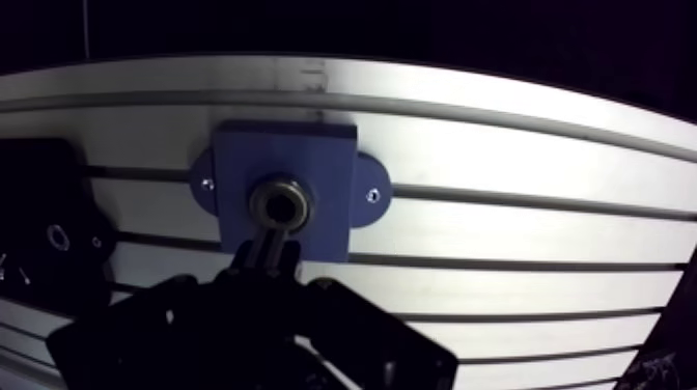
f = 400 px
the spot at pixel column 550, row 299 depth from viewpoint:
27 centimeters
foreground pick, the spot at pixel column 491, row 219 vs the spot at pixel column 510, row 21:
The spot at pixel column 491, row 219
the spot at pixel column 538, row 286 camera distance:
27 centimeters
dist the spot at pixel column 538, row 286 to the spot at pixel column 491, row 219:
8 centimeters
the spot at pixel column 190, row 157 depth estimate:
23 centimeters
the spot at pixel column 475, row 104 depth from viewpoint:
21 centimeters
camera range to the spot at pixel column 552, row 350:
30 centimeters
